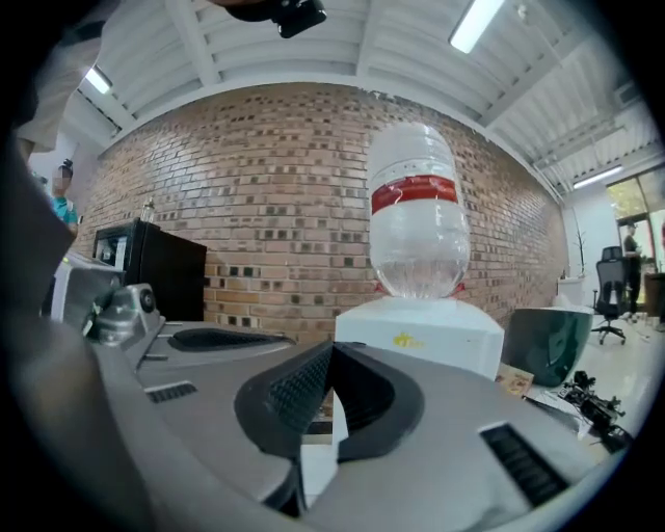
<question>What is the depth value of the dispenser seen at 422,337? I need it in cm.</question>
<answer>20.9 centimeters</answer>
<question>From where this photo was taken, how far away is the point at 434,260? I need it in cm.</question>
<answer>25.4 centimeters</answer>
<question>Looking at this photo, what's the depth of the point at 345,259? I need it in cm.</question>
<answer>72.8 centimeters</answer>
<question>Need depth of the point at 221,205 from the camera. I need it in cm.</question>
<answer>68.4 centimeters</answer>
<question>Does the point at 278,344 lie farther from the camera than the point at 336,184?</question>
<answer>No</answer>
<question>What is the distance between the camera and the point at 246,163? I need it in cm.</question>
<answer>71.5 centimeters</answer>
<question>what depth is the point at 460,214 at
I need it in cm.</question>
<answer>25.9 centimeters</answer>
